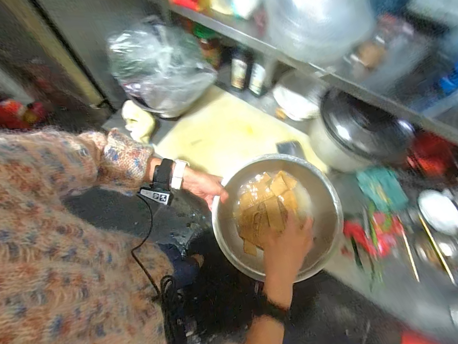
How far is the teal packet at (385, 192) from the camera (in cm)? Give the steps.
Edge pixels: (372, 167), (394, 212)
Actual span: about 17.6 cm
Apparent span = sqrt((394 - 372)^2 + (212 - 167)^2) = 50 px
Focal length: about 200 px
Distance = focal length * actual span / apparent span = 200 * 17.6 / 50 = 70.4 cm
